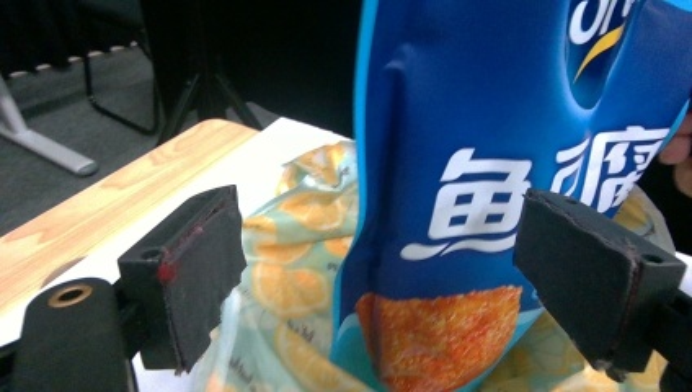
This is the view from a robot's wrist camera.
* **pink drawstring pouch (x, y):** Not in the image.
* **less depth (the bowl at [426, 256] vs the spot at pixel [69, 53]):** No bowl visible.
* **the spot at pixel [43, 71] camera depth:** 1.730 metres.
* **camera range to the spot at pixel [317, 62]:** 1.162 metres.
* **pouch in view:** Yes.
